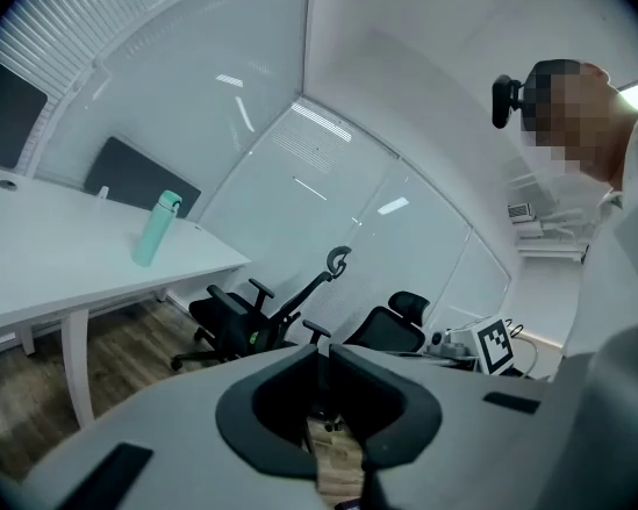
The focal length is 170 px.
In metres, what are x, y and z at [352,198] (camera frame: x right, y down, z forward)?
(0.298, -0.511, 1.514)

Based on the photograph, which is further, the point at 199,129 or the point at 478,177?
the point at 478,177

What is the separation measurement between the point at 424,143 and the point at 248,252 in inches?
84.00

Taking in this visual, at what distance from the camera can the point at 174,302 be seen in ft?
4.408

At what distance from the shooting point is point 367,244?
1.539 metres

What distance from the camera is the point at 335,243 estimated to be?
1.507 meters

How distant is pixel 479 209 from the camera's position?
1.678 metres

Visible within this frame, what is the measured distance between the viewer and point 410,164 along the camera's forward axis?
5.132 feet

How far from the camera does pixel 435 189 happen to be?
5.290 feet

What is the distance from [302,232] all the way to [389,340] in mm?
1075

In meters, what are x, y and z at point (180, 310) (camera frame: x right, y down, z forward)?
(-1.270, 0.502, 1.337)

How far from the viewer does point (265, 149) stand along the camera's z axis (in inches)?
56.17

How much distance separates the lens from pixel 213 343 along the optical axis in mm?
1135

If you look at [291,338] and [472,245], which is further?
[472,245]

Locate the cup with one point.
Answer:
(156, 228)

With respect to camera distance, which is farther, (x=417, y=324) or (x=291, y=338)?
(x=291, y=338)

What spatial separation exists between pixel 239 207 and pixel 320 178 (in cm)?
73.4

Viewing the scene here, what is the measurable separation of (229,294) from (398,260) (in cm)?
151.2
